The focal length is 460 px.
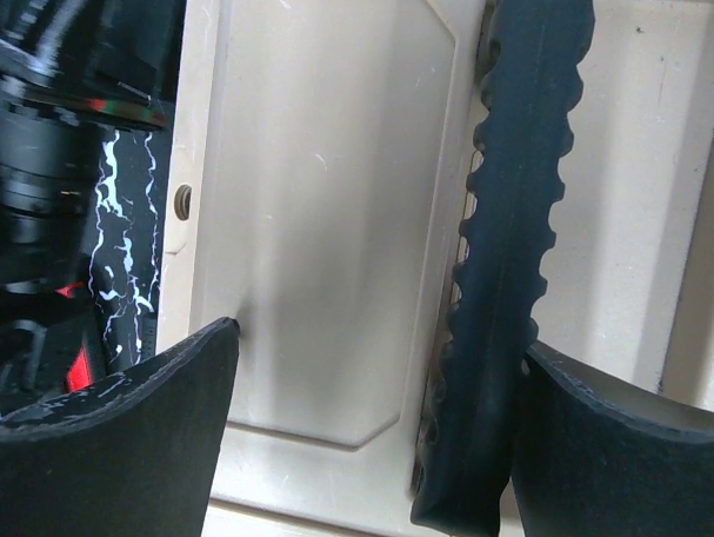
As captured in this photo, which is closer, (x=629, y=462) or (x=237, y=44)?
(x=629, y=462)

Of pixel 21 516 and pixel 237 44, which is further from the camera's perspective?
pixel 237 44

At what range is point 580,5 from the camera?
0.096 meters

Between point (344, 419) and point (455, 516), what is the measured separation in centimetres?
5.3

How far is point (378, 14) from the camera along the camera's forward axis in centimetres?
13.5

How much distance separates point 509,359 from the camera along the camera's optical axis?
0.105 m

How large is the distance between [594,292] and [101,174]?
0.391 metres

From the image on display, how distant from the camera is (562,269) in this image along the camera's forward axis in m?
0.146

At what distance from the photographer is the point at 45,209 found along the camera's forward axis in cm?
24.6

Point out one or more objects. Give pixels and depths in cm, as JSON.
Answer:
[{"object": "black ridged top handle", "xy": [511, 257], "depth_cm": 10.3}, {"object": "lid", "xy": [315, 198], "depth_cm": 14.6}]

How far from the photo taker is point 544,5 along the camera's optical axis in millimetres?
98

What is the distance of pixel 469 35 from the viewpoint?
0.434 feet

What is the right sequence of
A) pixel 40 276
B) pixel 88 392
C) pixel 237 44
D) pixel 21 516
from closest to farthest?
pixel 21 516
pixel 88 392
pixel 237 44
pixel 40 276

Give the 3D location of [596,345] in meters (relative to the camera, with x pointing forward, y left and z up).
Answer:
(0.148, -0.079, -0.025)

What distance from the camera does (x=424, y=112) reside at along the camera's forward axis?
13.7 cm

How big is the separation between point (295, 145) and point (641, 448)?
4.71 inches

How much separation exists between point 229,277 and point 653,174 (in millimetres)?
135

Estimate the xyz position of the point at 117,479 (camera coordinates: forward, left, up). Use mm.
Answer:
(77, 40, -35)
